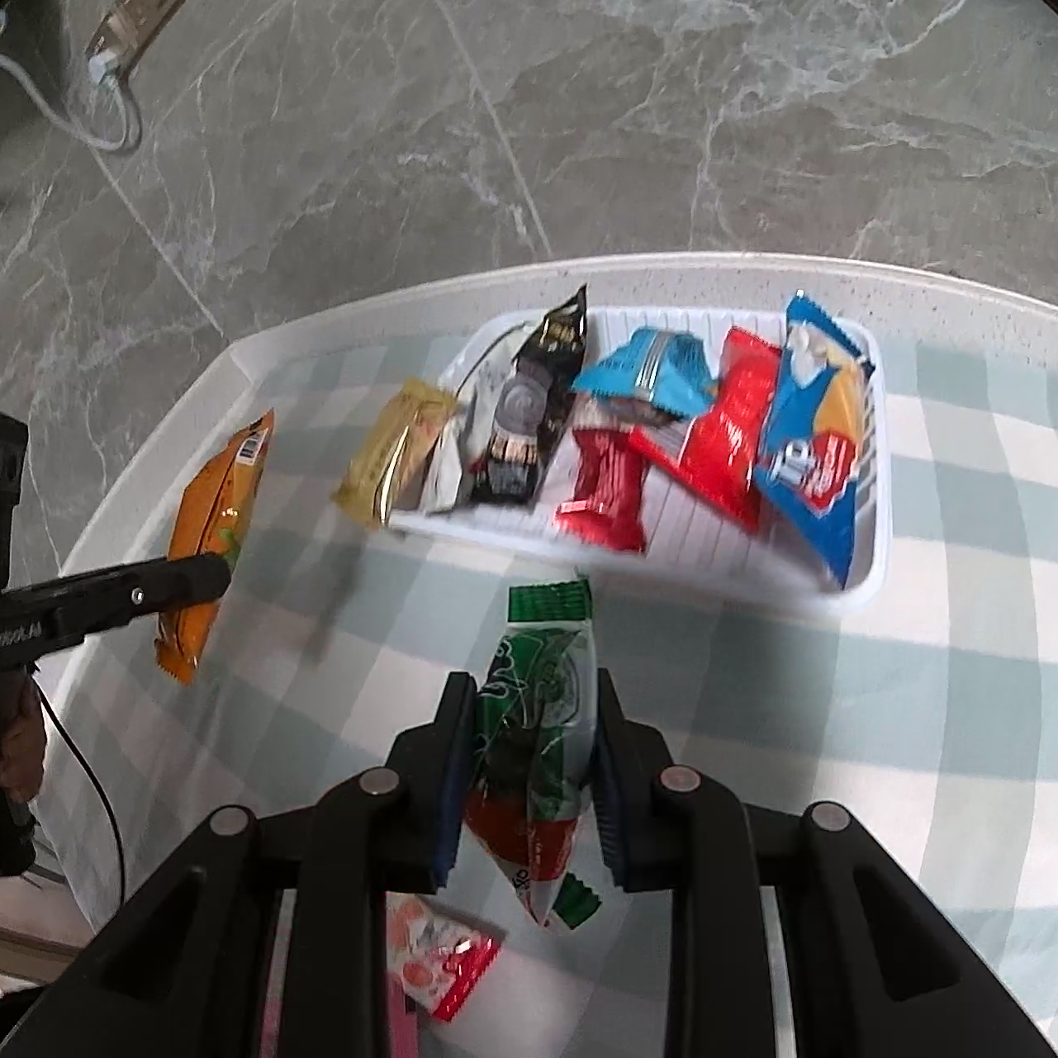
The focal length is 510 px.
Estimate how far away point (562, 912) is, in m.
0.104
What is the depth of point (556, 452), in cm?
27.7
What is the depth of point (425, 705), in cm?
22.4
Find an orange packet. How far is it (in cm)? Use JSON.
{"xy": [214, 515], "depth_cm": 20.3}
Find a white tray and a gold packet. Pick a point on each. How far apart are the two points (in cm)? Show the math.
White tray: pixel (699, 552), depth ≈ 21.9 cm
Gold packet: pixel (406, 429), depth ≈ 26.2 cm
Gap in the image plane ≈ 15.6 cm
Depth gap = 26.2 - 21.9 = 4.3 cm
Total distance = sqrt(gap in the image plane^2 + depth gap^2) = sqrt(15.6^2 + 4.3^2) = 16.2 cm
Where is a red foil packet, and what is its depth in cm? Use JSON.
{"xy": [604, 511], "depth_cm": 22.2}
